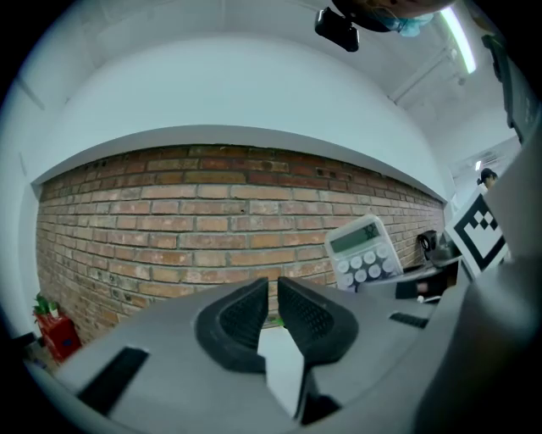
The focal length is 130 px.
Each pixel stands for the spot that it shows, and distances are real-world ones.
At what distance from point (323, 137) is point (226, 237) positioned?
48.8 centimetres

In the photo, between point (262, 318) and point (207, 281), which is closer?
point (262, 318)

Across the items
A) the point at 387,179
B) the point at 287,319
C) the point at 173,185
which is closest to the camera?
the point at 287,319

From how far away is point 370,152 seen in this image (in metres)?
0.466

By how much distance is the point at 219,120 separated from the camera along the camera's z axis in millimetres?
315

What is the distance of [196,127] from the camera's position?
0.310m

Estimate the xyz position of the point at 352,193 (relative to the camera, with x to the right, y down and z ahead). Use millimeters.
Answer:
(402, -112, 566)

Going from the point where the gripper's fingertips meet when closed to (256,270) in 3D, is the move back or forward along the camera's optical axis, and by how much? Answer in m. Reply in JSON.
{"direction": "forward", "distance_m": 0.298}

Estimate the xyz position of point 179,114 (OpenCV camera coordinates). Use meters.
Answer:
(-0.292, -0.325, 0.287)

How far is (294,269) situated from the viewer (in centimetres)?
43.7

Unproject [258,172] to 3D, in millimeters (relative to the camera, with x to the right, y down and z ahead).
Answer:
(-48, -166, 469)

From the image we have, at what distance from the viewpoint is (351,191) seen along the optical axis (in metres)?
0.565

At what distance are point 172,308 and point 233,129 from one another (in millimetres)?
437

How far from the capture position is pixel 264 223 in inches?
17.43

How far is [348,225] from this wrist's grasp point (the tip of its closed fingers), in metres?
0.127

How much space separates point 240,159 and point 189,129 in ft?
0.680

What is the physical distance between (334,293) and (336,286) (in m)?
0.515

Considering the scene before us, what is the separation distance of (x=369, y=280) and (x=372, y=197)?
661mm

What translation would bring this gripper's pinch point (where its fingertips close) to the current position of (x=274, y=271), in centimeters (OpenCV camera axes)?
(0.4, 13.9, 31.1)

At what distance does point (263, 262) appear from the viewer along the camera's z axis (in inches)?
16.48

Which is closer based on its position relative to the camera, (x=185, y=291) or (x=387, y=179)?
(x=185, y=291)

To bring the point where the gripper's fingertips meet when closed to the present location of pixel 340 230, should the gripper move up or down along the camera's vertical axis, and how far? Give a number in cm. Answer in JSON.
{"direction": "up", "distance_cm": 3.2}

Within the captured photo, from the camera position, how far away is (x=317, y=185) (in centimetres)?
52.0

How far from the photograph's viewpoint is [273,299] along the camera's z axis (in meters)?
0.402

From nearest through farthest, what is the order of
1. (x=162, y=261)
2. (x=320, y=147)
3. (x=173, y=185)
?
(x=162, y=261), (x=173, y=185), (x=320, y=147)

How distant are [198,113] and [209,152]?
153 mm
